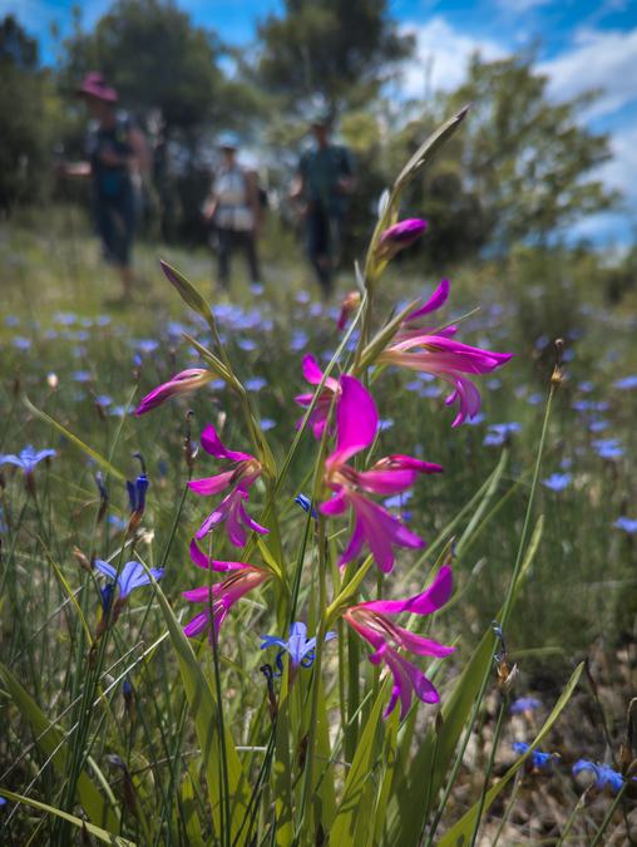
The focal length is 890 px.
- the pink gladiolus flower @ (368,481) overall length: 0.050 metres.
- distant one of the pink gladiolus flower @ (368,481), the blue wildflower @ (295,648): The blue wildflower.
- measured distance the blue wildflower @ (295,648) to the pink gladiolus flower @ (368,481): 0.067 metres.
